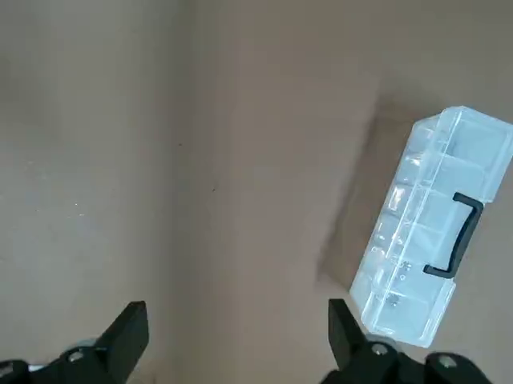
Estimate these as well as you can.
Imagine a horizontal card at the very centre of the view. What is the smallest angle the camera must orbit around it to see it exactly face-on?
7°

